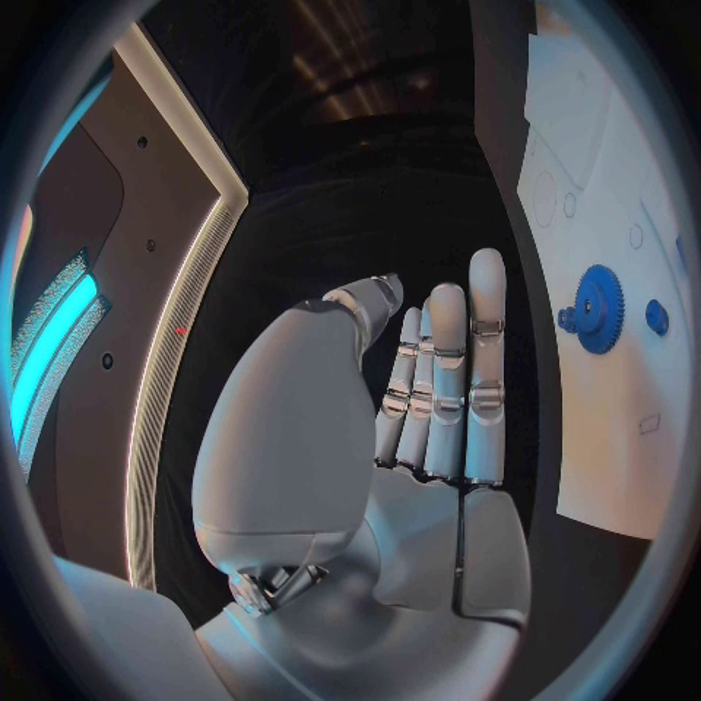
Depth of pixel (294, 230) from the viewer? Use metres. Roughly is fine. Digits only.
1.02

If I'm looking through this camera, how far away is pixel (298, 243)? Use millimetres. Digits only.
972

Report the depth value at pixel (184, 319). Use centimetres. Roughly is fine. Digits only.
108

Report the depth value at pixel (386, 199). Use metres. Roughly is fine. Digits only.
0.88

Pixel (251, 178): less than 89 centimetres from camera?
no

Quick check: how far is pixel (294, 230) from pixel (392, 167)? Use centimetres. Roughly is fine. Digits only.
63

